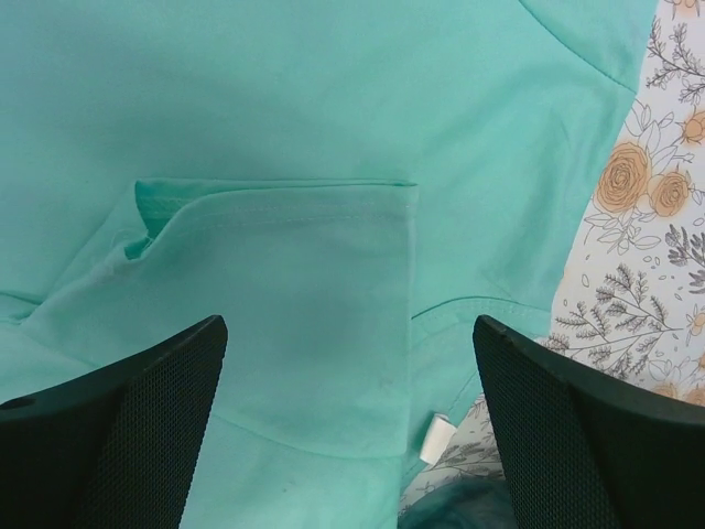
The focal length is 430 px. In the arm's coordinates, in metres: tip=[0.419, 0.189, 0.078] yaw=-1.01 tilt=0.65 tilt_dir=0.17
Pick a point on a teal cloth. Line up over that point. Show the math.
Teal cloth: at (348, 179)
Going straight down, the gripper lands at: (313, 275)
Gap right in the picture ≈ 0.017 m
Gap up in the picture ≈ 0.045 m
Picture right, in the arm's axes = (cos(yaw), sin(yaw)) = (cos(-1.01), sin(-1.01)) = (0.532, -0.847)
Picture up, in the arm's axes = (-sin(yaw), cos(yaw)) = (0.847, 0.532)
Move = gap right × picture right + gap up × picture up = 0.017 × (0.532, -0.847) + 0.045 × (0.847, 0.532) = (0.047, 0.010) m
New position = tip + move = (0.419, 0.189) + (0.047, 0.010) = (0.466, 0.199) m
Distance to move = √(0.047² + 0.010²) = 0.048 m
Lined up already (within 0.02 m)? 0.048 ≥ 0.02, so no
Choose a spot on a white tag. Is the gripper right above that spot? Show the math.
White tag: at (438, 434)
Going straight down, the gripper lands at: (313, 275)
Gap right in the picture ≈ 0.070 m
Gap up in the picture ≈ -0.099 m
Picture right, in the arm's axes = (cos(yaw), sin(yaw)) = (cos(-1.01), sin(-1.01)) = (0.532, -0.847)
Picture up, in the arm's axes = (-sin(yaw), cos(yaw)) = (0.847, 0.532)
Move = gap right × picture right + gap up × picture up = 0.070 × (0.532, -0.847) + (-0.099) × (0.847, 0.532) = (-0.047, -0.112) m
New position = tip + move = (0.419, 0.189) + (-0.047, -0.112) = (0.372, 0.077) m
Distance to move = √((-0.047)² + (-0.112)²) = 0.121 m
Lined up (within 0.02 m)? 0.121 ≥ 0.02, so no
